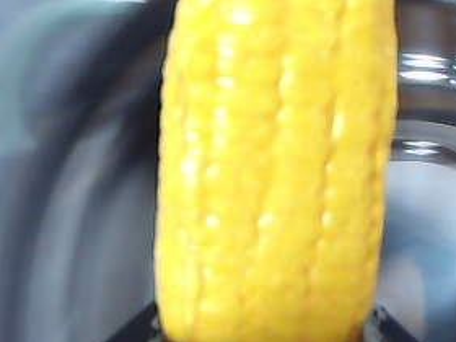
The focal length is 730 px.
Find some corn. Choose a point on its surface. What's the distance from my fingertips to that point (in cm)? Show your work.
Where the fingertips would meet: pixel (271, 320), depth: about 13.4 cm
Corn: pixel (279, 92), depth: about 10.6 cm
Forward = object depth - fingertip depth = 10.6 - 13.4 = -2.8 cm
Right of the fingertips: about 0.1 cm
Down from the fingertips: about -3.8 cm
Distance = sqrt(forward^2 + right^2 + down^2) = sqrt((-2.8)^2 + 0.1^2 + (-3.8)^2) = 4.7 cm
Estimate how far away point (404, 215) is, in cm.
32.2
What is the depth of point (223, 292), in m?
0.109
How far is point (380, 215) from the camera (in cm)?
11.4
